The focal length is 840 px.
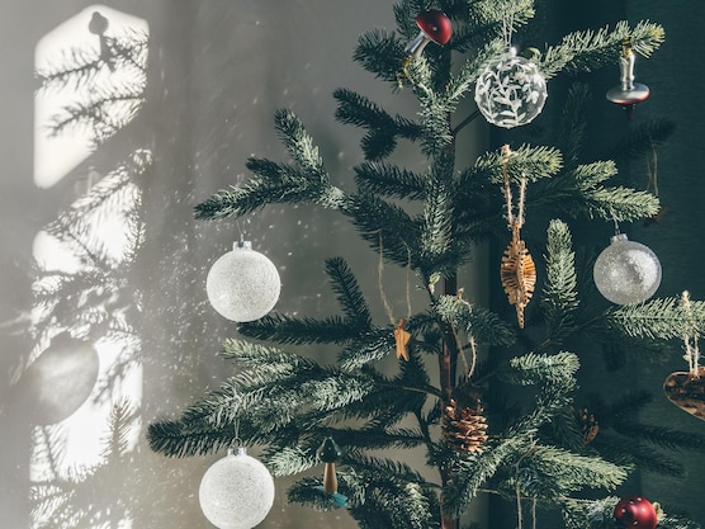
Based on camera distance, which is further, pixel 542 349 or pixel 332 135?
pixel 332 135

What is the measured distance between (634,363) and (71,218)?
42.0 inches

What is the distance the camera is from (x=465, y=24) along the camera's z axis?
130 centimetres

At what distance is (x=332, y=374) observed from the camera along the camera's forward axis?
3.98 ft

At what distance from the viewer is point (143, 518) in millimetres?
1417

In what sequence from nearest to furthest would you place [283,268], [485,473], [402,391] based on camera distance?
[485,473] → [402,391] → [283,268]

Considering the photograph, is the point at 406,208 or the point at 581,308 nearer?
the point at 581,308

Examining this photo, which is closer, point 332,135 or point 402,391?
point 402,391

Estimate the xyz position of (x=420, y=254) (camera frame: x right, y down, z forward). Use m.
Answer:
(0.10, -0.01, 1.21)

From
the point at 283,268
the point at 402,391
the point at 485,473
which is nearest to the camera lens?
the point at 485,473

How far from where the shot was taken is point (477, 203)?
4.46 ft

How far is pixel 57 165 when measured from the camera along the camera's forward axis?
52.4 inches

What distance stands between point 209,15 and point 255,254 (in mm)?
554

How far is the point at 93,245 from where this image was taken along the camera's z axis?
4.50ft

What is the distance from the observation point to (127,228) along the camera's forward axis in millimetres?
1420

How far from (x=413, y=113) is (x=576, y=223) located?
0.40m

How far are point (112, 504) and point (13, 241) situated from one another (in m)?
0.45

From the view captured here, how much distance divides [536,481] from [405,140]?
2.76 ft

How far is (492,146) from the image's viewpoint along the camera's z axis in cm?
186

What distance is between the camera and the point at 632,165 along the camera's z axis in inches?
64.2

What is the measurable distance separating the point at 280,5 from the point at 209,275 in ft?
2.12

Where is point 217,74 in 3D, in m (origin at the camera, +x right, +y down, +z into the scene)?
(-0.25, -0.35, 1.54)

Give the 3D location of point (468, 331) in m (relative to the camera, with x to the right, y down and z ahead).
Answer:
(0.16, 0.09, 1.13)
